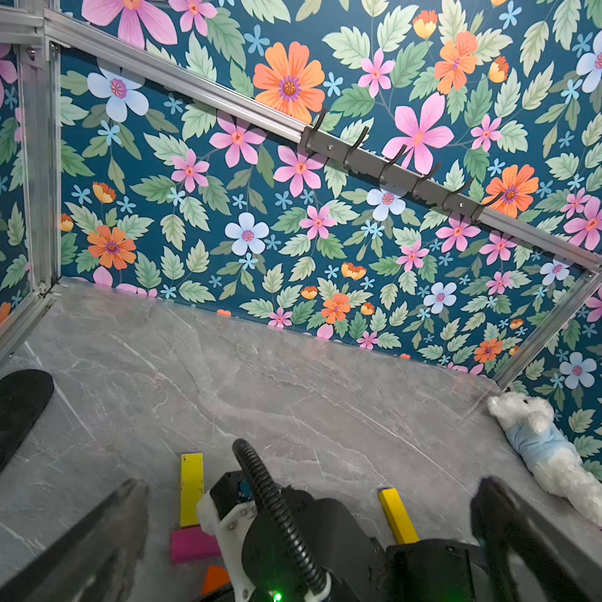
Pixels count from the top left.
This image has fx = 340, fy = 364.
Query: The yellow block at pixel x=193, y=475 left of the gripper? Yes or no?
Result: Yes
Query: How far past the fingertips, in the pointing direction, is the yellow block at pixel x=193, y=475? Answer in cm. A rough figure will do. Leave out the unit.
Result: 24
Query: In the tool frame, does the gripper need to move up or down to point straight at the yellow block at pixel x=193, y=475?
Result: down
